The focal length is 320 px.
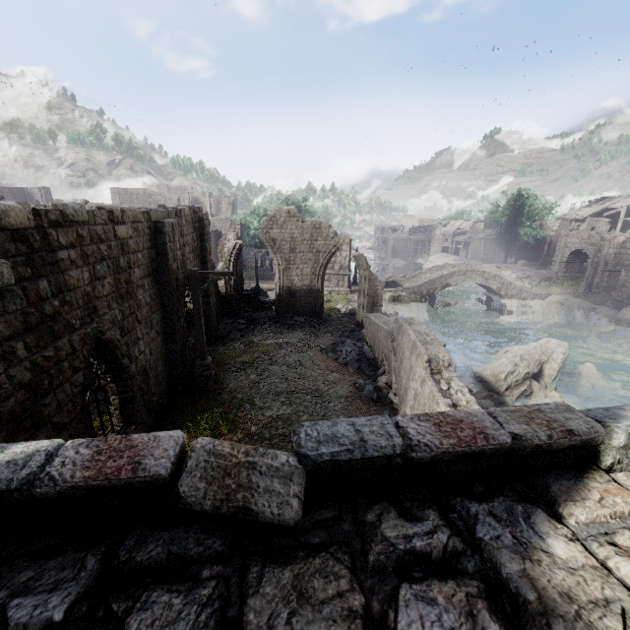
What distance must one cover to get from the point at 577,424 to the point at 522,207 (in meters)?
66.4

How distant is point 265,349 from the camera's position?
16.3 m

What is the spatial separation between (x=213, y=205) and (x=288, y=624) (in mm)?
73595

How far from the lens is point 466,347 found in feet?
82.4

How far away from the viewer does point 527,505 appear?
1.55 metres

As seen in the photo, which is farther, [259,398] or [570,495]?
[259,398]

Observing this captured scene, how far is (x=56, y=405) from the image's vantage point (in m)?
5.87

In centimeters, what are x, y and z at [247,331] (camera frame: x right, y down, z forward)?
(-425, 102, 1984)

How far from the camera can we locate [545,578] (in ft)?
4.08

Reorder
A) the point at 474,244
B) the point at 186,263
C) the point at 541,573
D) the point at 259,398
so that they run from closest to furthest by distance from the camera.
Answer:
the point at 541,573 < the point at 259,398 < the point at 186,263 < the point at 474,244

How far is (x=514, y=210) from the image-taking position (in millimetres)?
54094

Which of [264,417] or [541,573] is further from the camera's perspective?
[264,417]

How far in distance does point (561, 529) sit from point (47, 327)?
7.49 m

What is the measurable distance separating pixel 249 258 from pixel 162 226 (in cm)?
5960

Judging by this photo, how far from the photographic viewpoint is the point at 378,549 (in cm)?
133

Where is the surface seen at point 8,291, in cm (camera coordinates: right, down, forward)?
(-483, -36, 496)

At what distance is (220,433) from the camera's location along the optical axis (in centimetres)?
983

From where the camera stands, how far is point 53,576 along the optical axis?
1.22 metres

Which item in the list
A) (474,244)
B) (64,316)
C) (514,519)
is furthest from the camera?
(474,244)

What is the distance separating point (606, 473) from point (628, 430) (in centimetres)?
27

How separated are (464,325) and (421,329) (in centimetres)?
2308

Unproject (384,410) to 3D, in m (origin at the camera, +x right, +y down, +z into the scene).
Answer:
(2.45, 3.38, 11.10)

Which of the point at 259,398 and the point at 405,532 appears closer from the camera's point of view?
the point at 405,532
